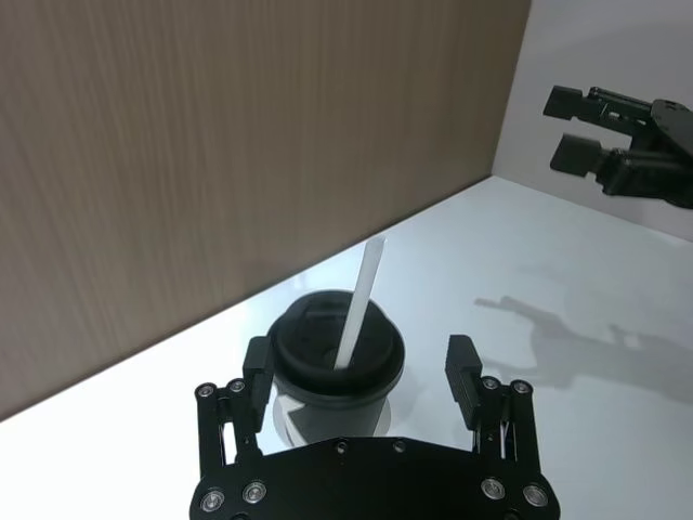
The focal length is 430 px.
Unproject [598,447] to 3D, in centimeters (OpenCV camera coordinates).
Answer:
(20.6, 15.1, 34.4)

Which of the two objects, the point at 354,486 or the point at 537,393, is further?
the point at 537,393

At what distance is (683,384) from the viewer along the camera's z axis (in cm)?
41.7

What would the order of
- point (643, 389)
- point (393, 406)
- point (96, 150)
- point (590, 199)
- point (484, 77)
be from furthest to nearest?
point (590, 199), point (484, 77), point (643, 389), point (393, 406), point (96, 150)

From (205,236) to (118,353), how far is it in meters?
0.124

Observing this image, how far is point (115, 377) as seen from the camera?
0.365 m

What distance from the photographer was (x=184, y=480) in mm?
299

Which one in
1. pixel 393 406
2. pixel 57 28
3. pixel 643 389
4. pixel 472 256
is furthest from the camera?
pixel 472 256

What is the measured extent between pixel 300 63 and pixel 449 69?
265mm

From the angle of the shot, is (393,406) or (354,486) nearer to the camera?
(354,486)

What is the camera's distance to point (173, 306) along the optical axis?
0.389 m

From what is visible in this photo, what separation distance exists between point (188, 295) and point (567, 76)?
0.597 metres

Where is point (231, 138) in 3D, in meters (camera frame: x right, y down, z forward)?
(-0.097, -0.105, 0.360)

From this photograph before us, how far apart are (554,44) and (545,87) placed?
0.064 meters

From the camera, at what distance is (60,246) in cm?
29.3

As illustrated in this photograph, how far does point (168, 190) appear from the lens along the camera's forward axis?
33.7 cm

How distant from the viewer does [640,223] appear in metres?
0.691

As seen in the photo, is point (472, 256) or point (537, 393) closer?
point (537, 393)

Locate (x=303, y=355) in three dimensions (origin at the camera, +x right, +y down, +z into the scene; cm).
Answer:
(-2.5, 5.7, 25.8)

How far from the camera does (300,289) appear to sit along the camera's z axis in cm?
48.7

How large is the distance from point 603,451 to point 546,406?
0.169ft

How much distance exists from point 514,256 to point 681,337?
0.205 meters

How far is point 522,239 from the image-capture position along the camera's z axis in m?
0.623
